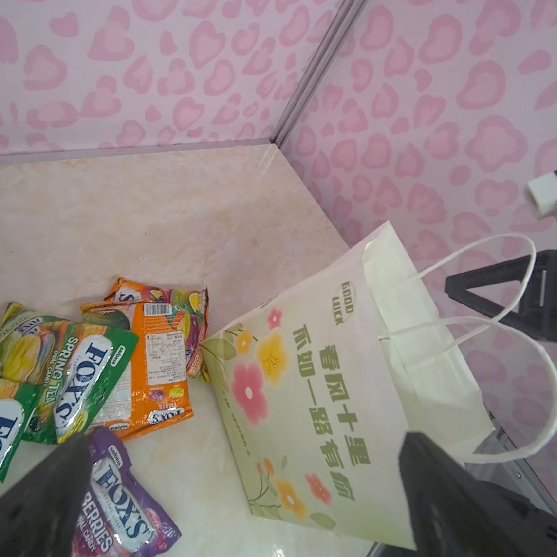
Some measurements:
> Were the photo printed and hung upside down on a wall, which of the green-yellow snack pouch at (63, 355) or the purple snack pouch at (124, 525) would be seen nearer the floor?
The green-yellow snack pouch
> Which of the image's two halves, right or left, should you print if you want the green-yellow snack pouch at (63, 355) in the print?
Left
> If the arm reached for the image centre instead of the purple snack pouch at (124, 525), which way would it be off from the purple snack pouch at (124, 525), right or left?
Right
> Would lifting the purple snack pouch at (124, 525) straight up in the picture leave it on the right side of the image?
No
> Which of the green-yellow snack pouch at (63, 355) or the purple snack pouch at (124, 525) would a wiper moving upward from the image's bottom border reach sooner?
The purple snack pouch
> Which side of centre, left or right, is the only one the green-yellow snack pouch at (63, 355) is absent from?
Right
